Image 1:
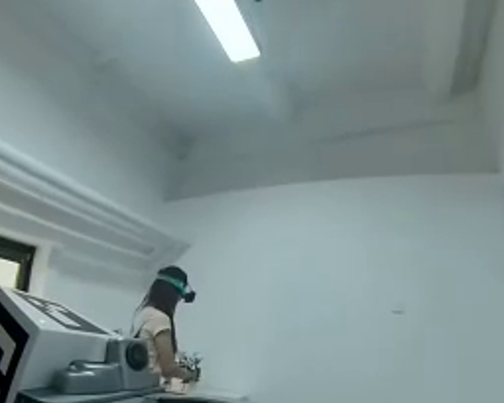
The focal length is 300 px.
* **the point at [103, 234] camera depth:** 2.6 metres
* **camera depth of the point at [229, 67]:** 2.7 metres
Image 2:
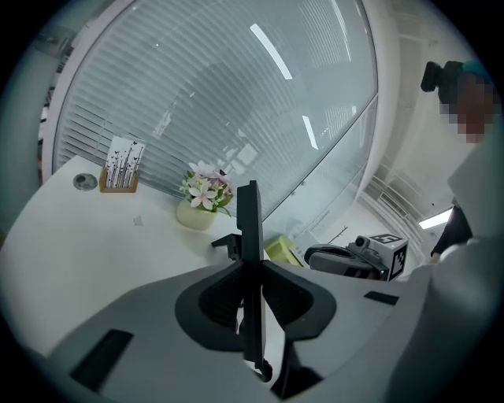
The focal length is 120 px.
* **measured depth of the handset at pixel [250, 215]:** 0.1 metres
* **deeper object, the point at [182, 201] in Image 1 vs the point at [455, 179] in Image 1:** the point at [182, 201] in Image 1
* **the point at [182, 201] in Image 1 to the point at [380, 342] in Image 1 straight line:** 2.4 metres
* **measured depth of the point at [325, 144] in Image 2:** 0.6 metres
